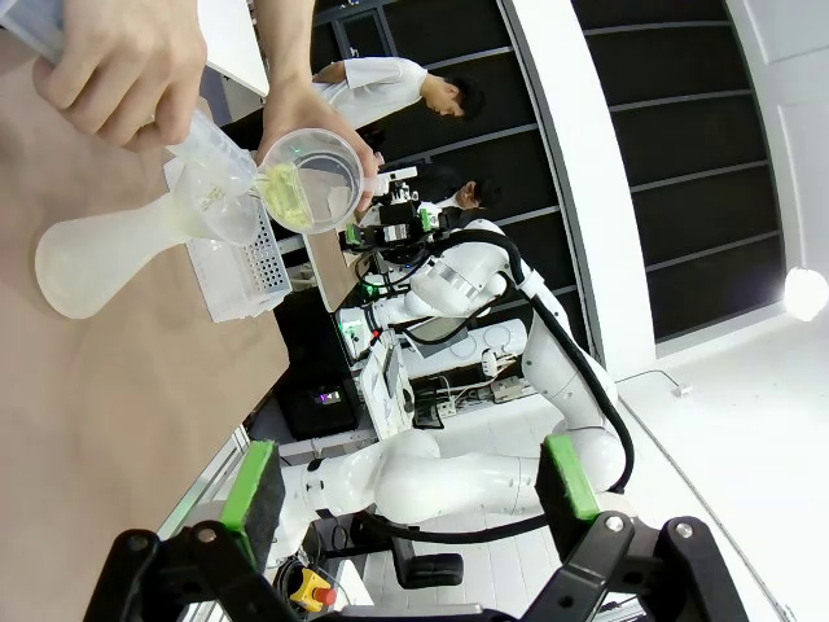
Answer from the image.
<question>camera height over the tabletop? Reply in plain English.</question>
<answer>The lens's height over the tabletop is 0.377 m.</answer>
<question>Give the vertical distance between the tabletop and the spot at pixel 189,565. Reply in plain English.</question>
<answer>Measured up from the tabletop, the spot at pixel 189,565 is at 0.297 m.</answer>
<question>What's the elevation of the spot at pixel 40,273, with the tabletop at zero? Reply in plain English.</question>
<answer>The spot at pixel 40,273 is 0.000 m above the tabletop.</answer>
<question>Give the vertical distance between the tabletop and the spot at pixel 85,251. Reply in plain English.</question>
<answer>Relative to the tabletop, the height of the spot at pixel 85,251 is 0.064 m.</answer>
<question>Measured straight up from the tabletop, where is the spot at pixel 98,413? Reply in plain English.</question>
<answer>Measured up from the tabletop, the spot at pixel 98,413 is at 0.000 m.</answer>
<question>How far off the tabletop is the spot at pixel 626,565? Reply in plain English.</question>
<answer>Relative to the tabletop, the height of the spot at pixel 626,565 is 0.400 m.</answer>
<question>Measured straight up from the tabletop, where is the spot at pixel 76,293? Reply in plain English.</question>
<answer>Measured up from the tabletop, the spot at pixel 76,293 is at 0.022 m.</answer>
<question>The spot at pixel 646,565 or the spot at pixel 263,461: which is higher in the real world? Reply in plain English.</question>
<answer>Of the spot at pixel 646,565 and the spot at pixel 263,461, the spot at pixel 646,565 is higher.</answer>
